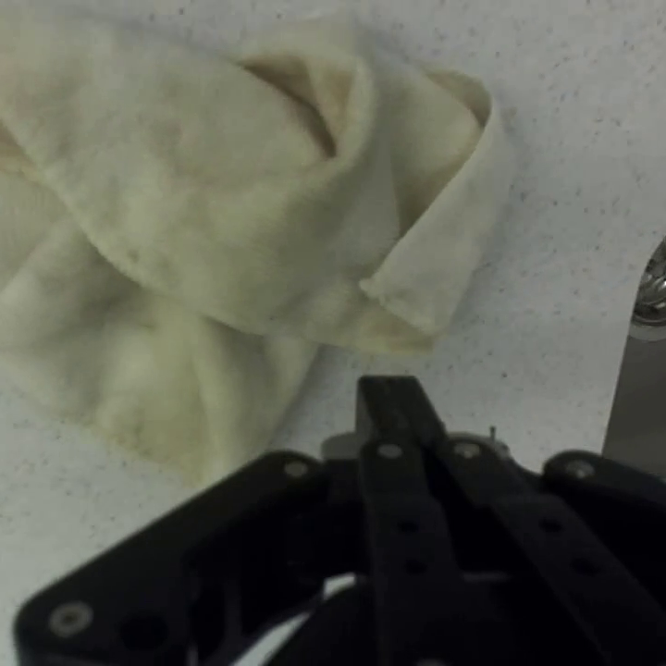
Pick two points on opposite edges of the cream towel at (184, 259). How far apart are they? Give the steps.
Real span ≈ 15.1 cm
Opposite edges: (176, 468), (194, 47)
Span in pixels = √((194 − 176)² + (468 − 47)²) = 421 px
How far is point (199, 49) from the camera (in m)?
0.21
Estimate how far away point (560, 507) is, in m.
0.10
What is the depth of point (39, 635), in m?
0.08
